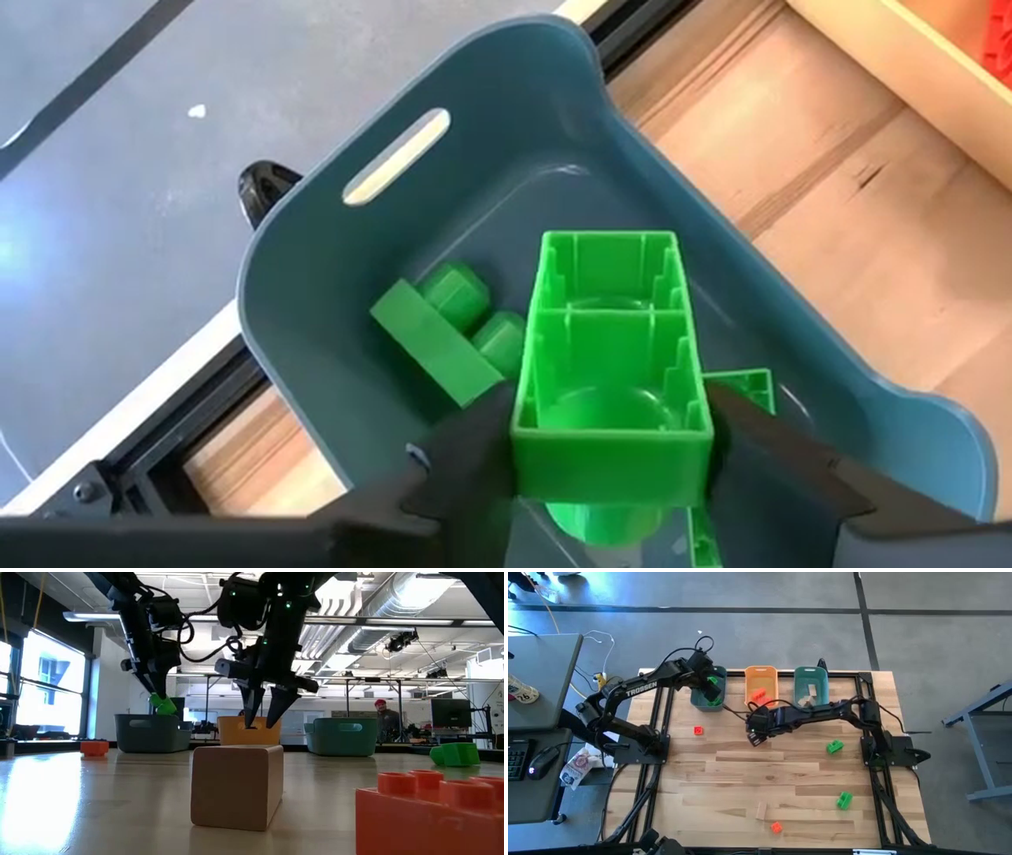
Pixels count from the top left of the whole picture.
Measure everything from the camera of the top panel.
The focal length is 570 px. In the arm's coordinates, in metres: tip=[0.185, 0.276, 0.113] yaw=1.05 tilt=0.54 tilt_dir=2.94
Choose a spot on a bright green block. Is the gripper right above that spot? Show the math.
Bright green block: pixel (610, 385)
Spot straight below the gripper: (613, 410)
Error right in the image ≈ 0.000 m
Error up in the image ≈ 0.004 m
Image right, in the arm's axes = (cos(yaw), sin(yaw)) = (cos(1.05), sin(1.05)) = (0.498, 0.867)
Image up, in the arm's axes = (-sin(yaw), cos(yaw)) = (-0.867, 0.498)
Move = error right × image right + error up × image up = 0.000 × (0.498, 0.867) + 0.004 × (-0.867, 0.498) = (-0.003, 0.002) m
Target = tip + move = (0.185, 0.276) + (-0.003, 0.002) = (0.182, 0.278) m
Length of the move = √((-0.003)² + 0.002²) = 0.004 m
Lined up (within 0.02 m)? 0.004 < 0.02, so yes
